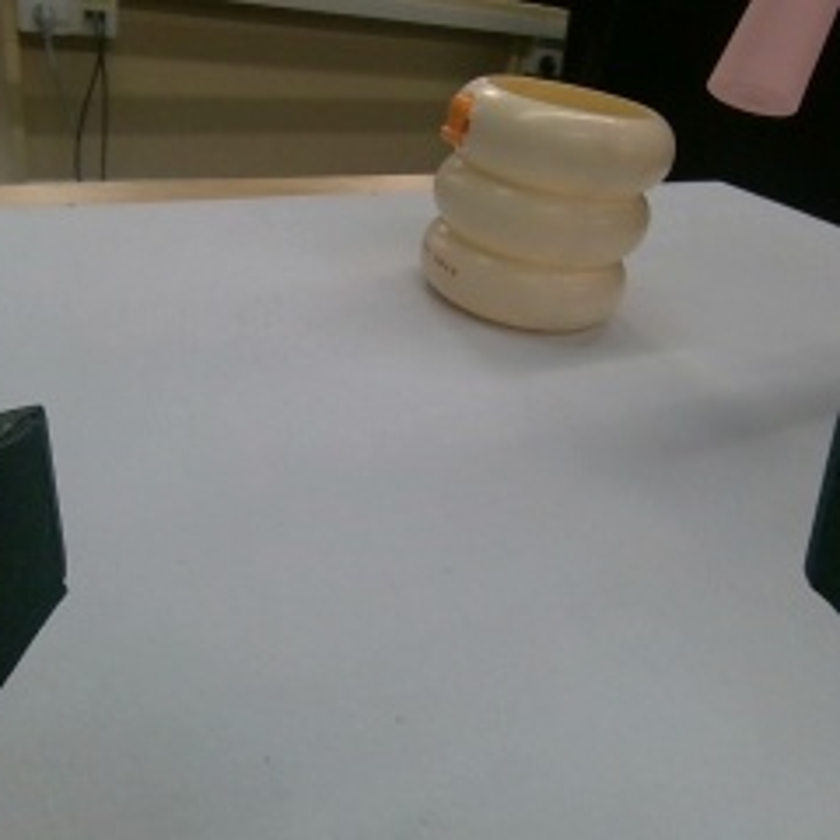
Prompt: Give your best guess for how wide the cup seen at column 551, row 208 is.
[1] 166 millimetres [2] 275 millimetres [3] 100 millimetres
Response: 3

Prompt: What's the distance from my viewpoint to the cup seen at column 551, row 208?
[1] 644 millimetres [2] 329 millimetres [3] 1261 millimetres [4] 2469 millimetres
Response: 2

